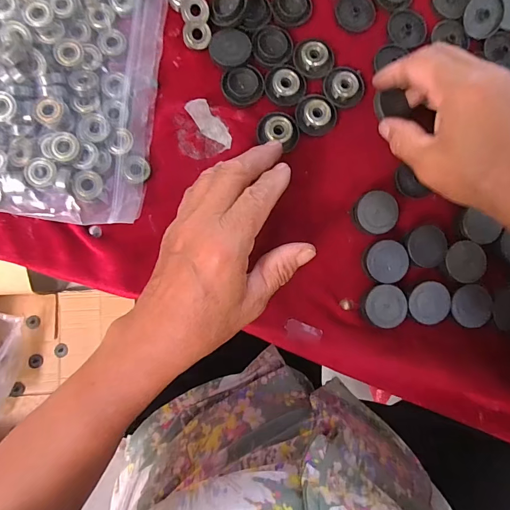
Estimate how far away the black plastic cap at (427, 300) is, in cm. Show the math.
Edges: (429, 281), (429, 325)
Actual span: about 3.4 cm
Span in the image = 325 - 281 = 44 px
Focal length: about 360 px
Depth = focal length * actual span / span in the image = 360 * 3.4 / 44 = 27.8 cm
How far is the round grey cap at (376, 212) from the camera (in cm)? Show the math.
Edges: (353, 212), (399, 212)
Actual span: about 3.6 cm
Span in the image = 399 - 353 = 46 px
Depth = focal length * actual span / span in the image = 360 * 3.6 / 46 = 28.2 cm
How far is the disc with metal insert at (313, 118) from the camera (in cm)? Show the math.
Edges: (294, 115), (337, 115)
Actual span: about 3.4 cm
Span in the image = 337 - 294 = 43 px
Depth = focal length * actual span / span in the image = 360 * 3.4 / 43 = 28.5 cm
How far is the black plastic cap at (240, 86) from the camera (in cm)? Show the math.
Edges: (221, 86), (264, 86)
Actual span: about 3.4 cm
Span in the image = 264 - 221 = 43 px
Depth = focal length * actual span / span in the image = 360 * 3.4 / 43 = 28.5 cm
